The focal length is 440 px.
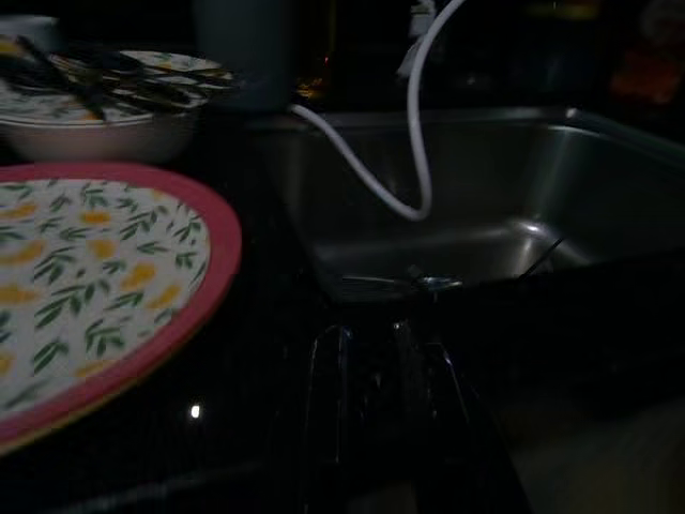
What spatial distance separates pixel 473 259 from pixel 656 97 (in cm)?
36.9

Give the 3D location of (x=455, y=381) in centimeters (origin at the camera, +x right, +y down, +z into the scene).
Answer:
(2.1, 2.4, 8.4)

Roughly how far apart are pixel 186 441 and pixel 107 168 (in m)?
0.201

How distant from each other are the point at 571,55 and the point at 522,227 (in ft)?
0.907

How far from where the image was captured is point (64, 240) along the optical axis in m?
0.217

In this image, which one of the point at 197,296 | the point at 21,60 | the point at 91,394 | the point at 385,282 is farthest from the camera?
the point at 385,282

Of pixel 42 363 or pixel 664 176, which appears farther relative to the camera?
pixel 664 176

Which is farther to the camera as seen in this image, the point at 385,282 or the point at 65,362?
the point at 385,282

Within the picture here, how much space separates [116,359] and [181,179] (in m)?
0.145

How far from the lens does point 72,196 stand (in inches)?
9.91

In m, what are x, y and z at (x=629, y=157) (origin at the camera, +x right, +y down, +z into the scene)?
(0.389, -0.137, 0.600)

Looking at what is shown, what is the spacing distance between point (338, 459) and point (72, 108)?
0.314m

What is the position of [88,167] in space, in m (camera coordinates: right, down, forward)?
(-0.165, -0.057, 0.274)

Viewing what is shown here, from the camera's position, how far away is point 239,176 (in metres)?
0.349

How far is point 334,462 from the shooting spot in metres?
0.070

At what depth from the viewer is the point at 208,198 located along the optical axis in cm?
24.8

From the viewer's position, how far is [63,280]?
0.622ft

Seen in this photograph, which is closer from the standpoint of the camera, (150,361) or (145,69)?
(150,361)

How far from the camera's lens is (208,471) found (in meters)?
0.137

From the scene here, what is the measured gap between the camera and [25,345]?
154 millimetres

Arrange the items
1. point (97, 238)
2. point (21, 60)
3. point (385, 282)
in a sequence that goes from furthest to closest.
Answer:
point (385, 282), point (21, 60), point (97, 238)

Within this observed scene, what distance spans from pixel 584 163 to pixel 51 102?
0.662m

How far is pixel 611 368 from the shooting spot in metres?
0.194
